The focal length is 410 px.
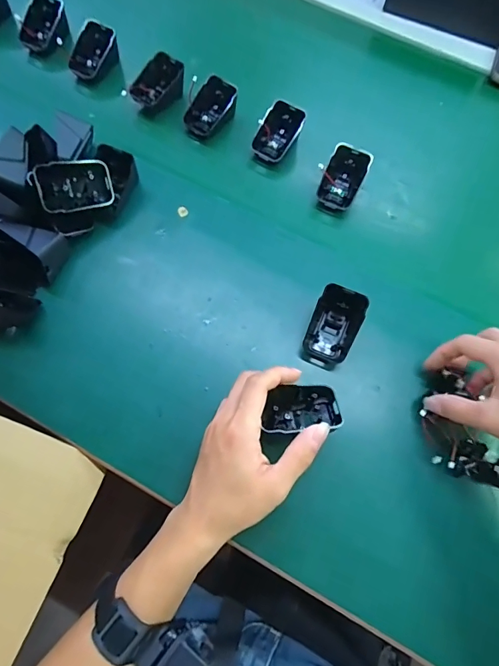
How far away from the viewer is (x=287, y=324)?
0.422 m

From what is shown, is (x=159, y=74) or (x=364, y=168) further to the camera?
(x=159, y=74)

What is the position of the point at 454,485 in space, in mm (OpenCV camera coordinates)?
(182, 135, 364)

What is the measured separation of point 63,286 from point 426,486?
39.2cm

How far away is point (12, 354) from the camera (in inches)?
15.26

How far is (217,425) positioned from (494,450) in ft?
0.863

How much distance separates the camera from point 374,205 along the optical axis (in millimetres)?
484

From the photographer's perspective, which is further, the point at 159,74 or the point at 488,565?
the point at 159,74

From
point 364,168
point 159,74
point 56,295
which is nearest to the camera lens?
point 56,295

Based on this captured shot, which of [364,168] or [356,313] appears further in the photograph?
[364,168]

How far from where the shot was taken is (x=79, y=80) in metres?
0.527

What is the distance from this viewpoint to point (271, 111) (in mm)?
485

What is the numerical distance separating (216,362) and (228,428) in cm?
9.9

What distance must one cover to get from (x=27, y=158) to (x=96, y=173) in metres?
0.066

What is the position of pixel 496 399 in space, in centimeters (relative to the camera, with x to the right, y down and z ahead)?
(18.6, 5.0, 31.1)

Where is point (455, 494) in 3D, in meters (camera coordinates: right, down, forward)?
(0.181, 0.142, 0.362)

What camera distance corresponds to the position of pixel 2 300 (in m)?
0.395

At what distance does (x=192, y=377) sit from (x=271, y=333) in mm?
90

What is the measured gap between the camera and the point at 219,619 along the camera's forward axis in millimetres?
407

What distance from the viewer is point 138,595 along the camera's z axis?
302 millimetres

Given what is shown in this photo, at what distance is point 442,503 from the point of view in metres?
0.363

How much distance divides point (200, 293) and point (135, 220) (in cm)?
11.1

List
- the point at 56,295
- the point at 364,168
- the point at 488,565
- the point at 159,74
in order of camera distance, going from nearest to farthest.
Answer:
the point at 488,565 < the point at 56,295 < the point at 364,168 < the point at 159,74
